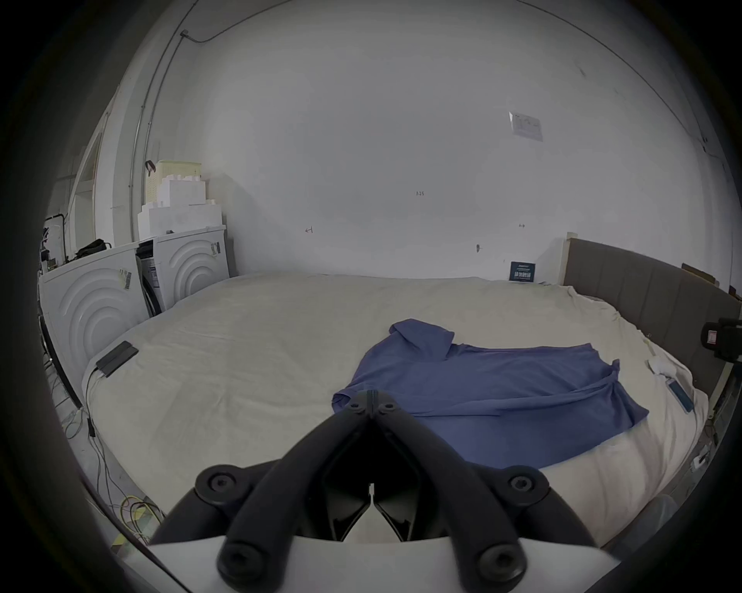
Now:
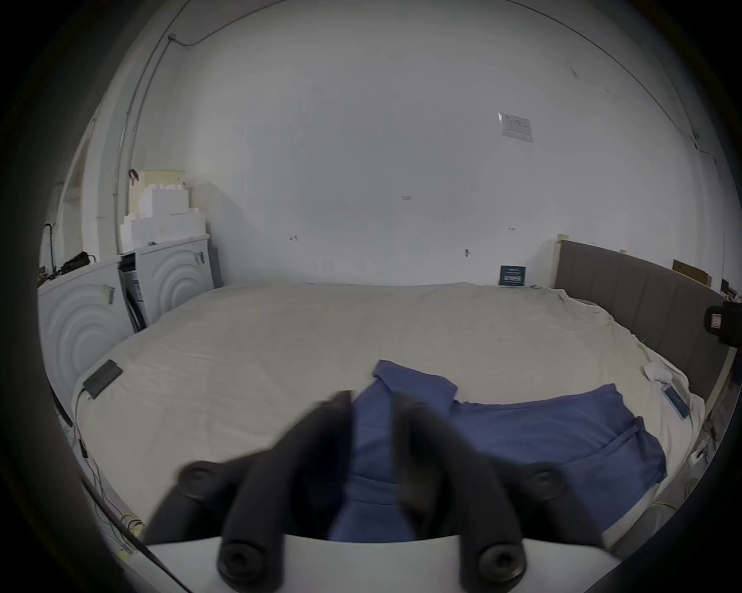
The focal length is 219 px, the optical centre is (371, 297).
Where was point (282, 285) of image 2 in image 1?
[297, 276]
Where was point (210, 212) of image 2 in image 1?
[226, 204]
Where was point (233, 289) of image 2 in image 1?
[249, 278]
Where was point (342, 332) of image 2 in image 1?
[358, 317]
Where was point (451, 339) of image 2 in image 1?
[462, 325]
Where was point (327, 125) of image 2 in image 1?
[343, 121]
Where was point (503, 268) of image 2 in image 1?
[514, 264]
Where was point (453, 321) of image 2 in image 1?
[464, 310]
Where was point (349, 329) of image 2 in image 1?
[365, 314]
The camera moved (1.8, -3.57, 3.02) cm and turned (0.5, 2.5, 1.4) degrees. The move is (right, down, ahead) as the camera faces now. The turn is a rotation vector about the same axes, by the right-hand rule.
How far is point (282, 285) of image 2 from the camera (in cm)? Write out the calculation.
Same point in image 1: (297, 276)
Lens distortion: small
With the camera's turn undone = (297, 276) rotated by (-0.5, -2.5, -1.4) degrees = (286, 280)
Disparity in y = 280 − 285 = -5 px, too small to triangulate
Estimated depth ≈ 112.6 cm
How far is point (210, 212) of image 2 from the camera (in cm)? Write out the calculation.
Same point in image 1: (226, 204)
Lens distortion: too large to triangulate
Estimated depth ≈ 119.1 cm
